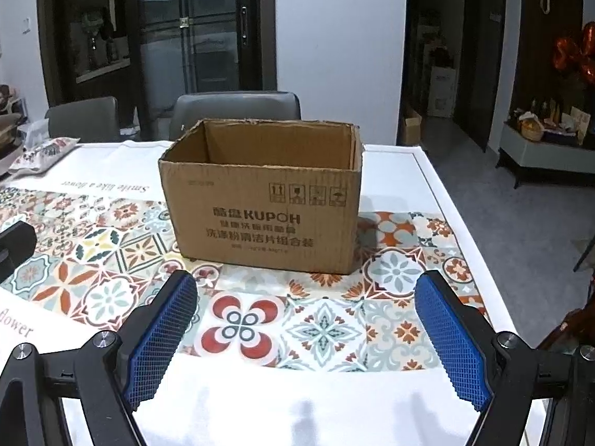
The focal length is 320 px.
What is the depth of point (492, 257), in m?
1.393
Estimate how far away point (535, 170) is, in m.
2.043
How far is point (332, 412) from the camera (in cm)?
23.3
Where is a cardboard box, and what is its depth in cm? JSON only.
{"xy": [268, 194], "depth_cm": 33.8}
